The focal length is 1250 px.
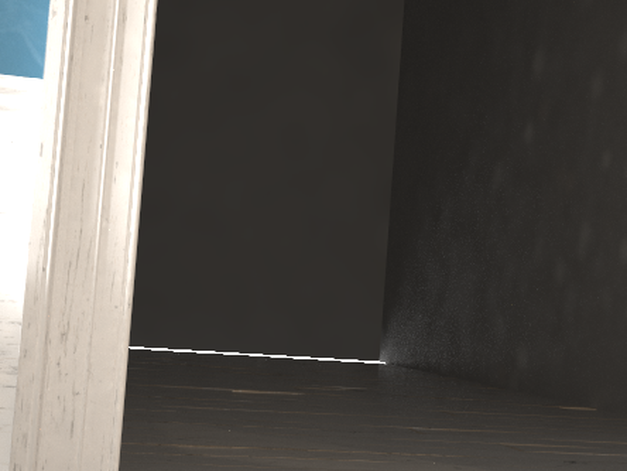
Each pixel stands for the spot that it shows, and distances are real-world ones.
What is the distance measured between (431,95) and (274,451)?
15.6 ft

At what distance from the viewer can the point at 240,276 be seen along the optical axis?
7733mm

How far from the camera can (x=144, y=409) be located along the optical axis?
11.9 feet

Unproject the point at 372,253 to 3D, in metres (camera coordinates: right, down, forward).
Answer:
(0.37, 0.12, 7.94)

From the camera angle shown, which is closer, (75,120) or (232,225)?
(75,120)

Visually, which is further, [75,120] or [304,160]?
[304,160]

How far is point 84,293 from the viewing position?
1.55 m

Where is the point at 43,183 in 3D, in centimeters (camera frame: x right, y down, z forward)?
(-33, -6, 152)

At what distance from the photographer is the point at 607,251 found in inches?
198

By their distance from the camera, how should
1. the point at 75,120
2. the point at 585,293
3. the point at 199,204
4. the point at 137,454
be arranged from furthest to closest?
the point at 199,204 > the point at 585,293 > the point at 137,454 > the point at 75,120

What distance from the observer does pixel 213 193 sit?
771 cm

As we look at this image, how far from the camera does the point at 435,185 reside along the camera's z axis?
23.4 feet

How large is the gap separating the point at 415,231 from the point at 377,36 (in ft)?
4.59

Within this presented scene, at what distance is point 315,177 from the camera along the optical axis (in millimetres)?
7871

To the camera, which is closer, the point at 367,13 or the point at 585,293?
the point at 585,293

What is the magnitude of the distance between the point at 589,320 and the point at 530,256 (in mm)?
696

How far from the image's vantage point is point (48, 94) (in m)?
1.53

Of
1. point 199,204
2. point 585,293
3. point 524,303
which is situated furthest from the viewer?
point 199,204

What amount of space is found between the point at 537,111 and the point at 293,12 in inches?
98.6

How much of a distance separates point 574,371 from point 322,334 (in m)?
2.82

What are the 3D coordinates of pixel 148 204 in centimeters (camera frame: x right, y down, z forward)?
(-100, -19, 761)

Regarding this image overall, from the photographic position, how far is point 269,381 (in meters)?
5.27

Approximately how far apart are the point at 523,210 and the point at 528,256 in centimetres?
24
